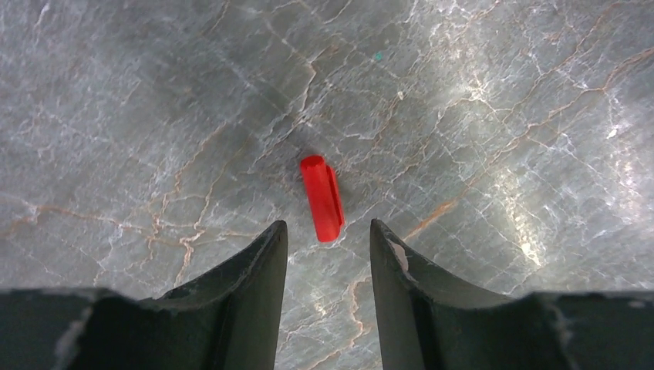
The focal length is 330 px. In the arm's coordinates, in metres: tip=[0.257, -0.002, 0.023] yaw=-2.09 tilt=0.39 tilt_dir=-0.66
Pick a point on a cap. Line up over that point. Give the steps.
Cap: at (322, 197)
Going straight down, the gripper lands at: (327, 218)
Gap right in the image ≈ -0.001 m
Gap up in the image ≈ 0.011 m
Image right, in the arm's axes = (cos(yaw), sin(yaw)) = (cos(-2.09), sin(-2.09)) = (-0.496, -0.868)
Image up, in the arm's axes = (-sin(yaw), cos(yaw)) = (0.868, -0.496)
Move = gap right · image right + gap up · image up = -0.001 · (-0.496, -0.868) + 0.011 · (0.868, -0.496) = (0.010, -0.005) m
Goal = tip + move = (0.257, -0.002) + (0.010, -0.005) = (0.267, -0.007) m
Distance to move = √(0.010² + (-0.005)²) = 0.011 m
Lined up to begin with (within 0.02 m)? 0.011 < 0.02, so yes
